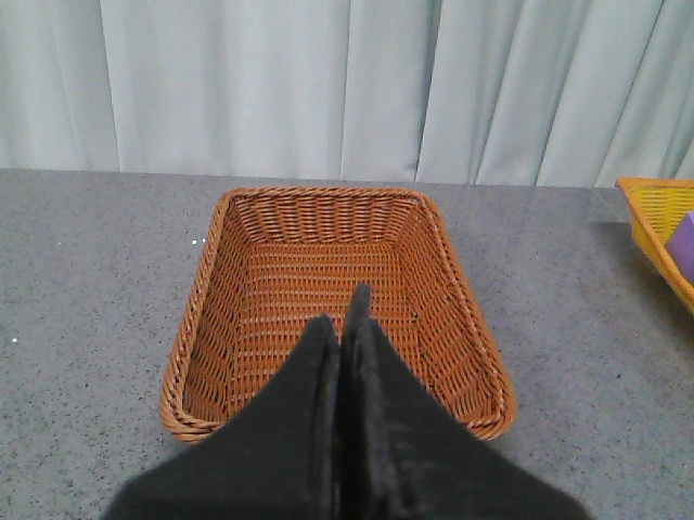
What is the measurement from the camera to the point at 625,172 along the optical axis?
2.715ft

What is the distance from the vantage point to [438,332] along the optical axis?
0.481 m

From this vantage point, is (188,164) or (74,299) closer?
(74,299)

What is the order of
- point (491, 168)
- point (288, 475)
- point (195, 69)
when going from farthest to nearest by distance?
point (491, 168) → point (195, 69) → point (288, 475)

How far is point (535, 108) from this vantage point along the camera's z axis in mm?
768

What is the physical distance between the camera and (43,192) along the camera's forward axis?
71.5cm

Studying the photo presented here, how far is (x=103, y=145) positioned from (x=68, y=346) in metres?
0.363

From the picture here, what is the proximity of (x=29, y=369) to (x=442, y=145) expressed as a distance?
1.878 feet

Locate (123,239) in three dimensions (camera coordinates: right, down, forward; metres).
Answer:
(-0.265, 0.005, 0.629)

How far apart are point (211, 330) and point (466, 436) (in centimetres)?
40.2

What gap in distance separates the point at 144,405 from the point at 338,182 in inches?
17.62

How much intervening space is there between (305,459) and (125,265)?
57.6 cm

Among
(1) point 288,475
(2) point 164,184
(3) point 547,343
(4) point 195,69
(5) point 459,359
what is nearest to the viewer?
(1) point 288,475

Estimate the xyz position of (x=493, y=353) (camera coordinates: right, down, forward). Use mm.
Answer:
(113, 91, 413)

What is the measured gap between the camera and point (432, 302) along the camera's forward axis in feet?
1.663

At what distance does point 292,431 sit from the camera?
71mm

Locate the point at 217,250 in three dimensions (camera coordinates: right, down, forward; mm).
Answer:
(-126, 14, 515)

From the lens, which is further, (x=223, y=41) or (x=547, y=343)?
(x=223, y=41)

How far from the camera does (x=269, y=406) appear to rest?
80 millimetres

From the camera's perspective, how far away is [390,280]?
1.893 feet

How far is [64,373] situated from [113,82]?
0.407 m

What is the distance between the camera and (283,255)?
1.988 feet
